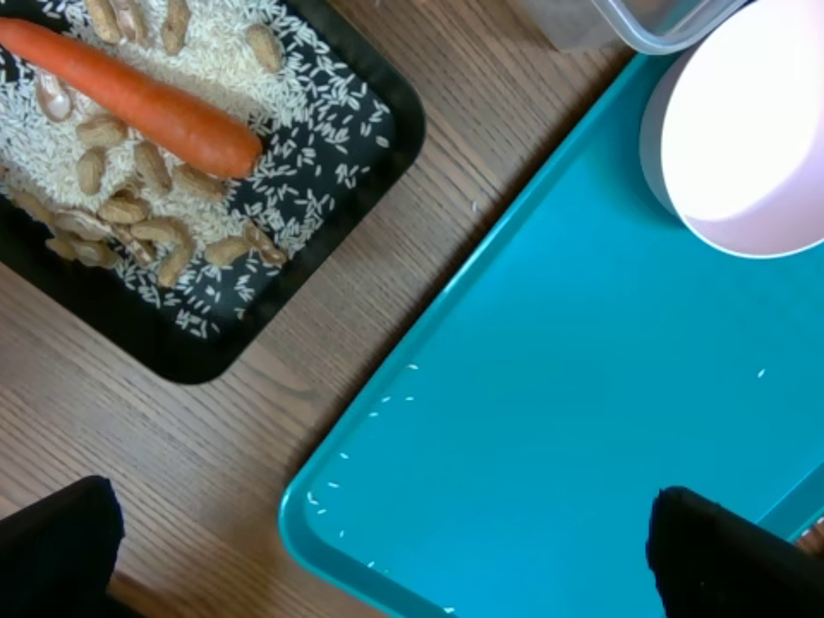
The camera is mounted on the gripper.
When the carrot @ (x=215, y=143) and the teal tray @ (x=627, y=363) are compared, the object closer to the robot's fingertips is the carrot.
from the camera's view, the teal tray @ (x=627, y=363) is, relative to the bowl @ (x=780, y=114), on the left.
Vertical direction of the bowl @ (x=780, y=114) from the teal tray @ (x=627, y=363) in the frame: up
